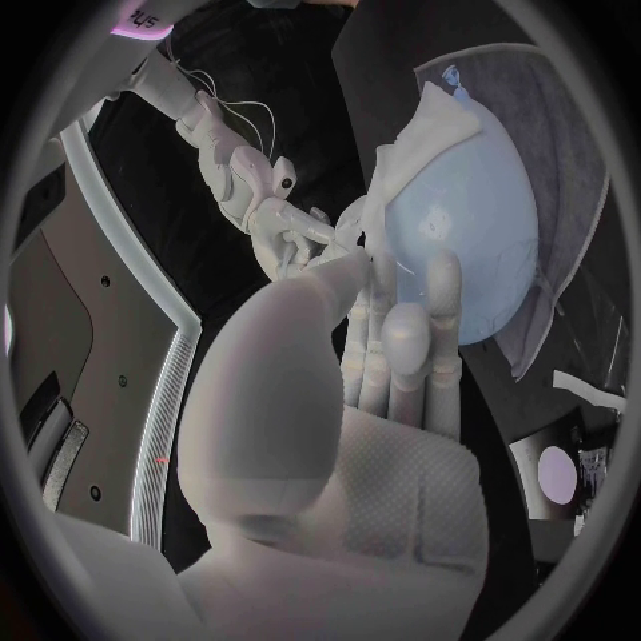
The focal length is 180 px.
Q1. What is the depth value of the spot at pixel [166, 395] in m? A rough figure will do. Return JSON.
A1. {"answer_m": 1.1}

Q2. How far off is the spot at pixel [225, 305] from whoever took this picture in m? A rough figure will do. Return JSON.
A2. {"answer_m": 1.4}

Q3. What is the true 3D distance from the spot at pixel [178, 351] to the spot at pixel [166, 395] in m? A rough figure will do. Return JSON.
A3. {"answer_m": 0.3}

Q4. What's the range from the camera to the spot at pixel [178, 351] in m? A rough figure will do. Return JSON.
A4. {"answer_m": 1.2}

